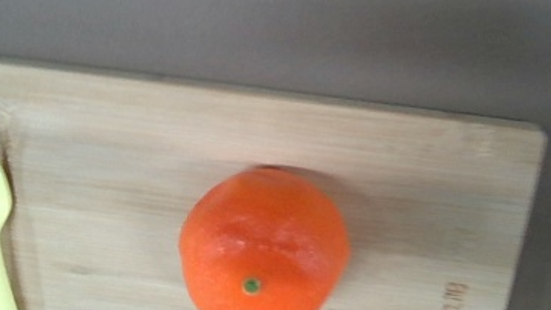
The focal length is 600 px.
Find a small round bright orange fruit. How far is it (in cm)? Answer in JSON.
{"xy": [266, 252], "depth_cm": 24.4}
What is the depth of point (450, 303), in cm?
30.5
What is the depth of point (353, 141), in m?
0.284
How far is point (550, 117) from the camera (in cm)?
28.6
